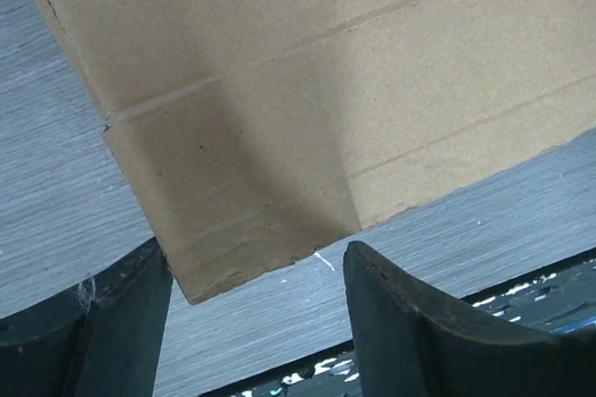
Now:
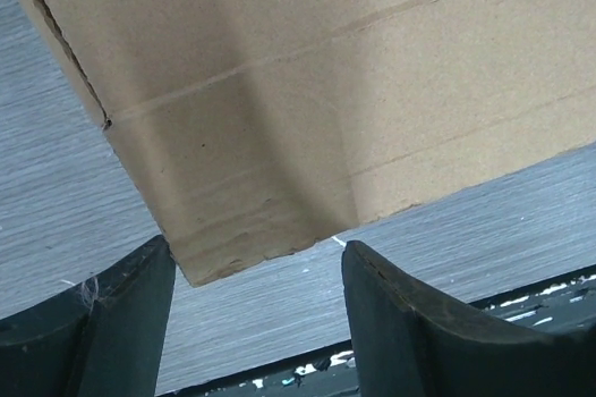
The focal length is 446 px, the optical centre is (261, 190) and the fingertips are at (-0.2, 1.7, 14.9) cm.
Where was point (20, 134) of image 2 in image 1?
[19, 165]
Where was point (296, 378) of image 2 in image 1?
[283, 388]
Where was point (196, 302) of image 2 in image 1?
[185, 315]
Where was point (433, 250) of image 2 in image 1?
[401, 256]
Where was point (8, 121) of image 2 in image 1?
[8, 155]
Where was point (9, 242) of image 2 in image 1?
[9, 265]
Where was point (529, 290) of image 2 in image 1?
[495, 291]
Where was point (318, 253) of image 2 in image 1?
[303, 263]
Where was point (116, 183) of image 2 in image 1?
[106, 206]
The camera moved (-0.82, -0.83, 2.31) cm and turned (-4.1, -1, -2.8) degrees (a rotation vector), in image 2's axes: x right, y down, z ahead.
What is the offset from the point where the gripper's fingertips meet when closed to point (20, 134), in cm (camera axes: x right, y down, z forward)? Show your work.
In image 1: (19, 165)
Lens distortion: small
With the camera's turn undone = (19, 165) rotated by (4.1, 1, 2.8) degrees = (29, 122)
Parallax in y = 122 - 134 = -12 px
Pixels from centre = 122 - 190 = -68 px
Depth = (focal length · move down - pixels from centre · move ahead) / parallax = (446 · (-0.83) - (-68) · 2.31) / (-12) = (-370.18 - (-157.08)) / (-12) = -213.1 / (-12) = 17.8 cm
Right of the camera = (x - centre x) · depth / focal length = (20 - 261) · 17.8 / 446 = -9.6 cm
Down from the camera = (y - centre y) · depth / focal length = (134 - 190) · 17.8 / 446 = -2.2 cm
From the fingertips = (right, down, depth) - fingertips = (-9.6, -2.2, 17.8) - (-0.2, 1.7, 14.9) = (-9.4, -3.9, 2.9) cm
Between the fingers? no
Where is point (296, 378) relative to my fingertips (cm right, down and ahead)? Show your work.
In image 1: (283, 388)
Lens distortion: small
With the camera's turn undone = (283, 388) rotated by (4.1, 1, 2.8) degrees = (281, 352)
Parallax in y = 352 - 378 = -26 px
Pixels from centre = 352 - 190 = 162 px
Depth = (focal length · move down - pixels from centre · move ahead) / parallax = (446 · (-0.83) - 162 · 2.31) / (-26) = (-370.18 - 374.22) / (-26) = -744.4 / (-26) = 28.6 cm
Right of the camera = (x - centre x) · depth / focal length = (296 - 261) · 28.6 / 446 = 2.2 cm
Down from the camera = (y - centre y) · depth / focal length = (378 - 190) · 28.6 / 446 = 12.1 cm
From the fingertips = (right, down, depth) - fingertips = (2.2, 12.1, 28.6) - (-0.2, 1.7, 14.9) = (2.4, 10.4, 13.7) cm
Between the fingers? no
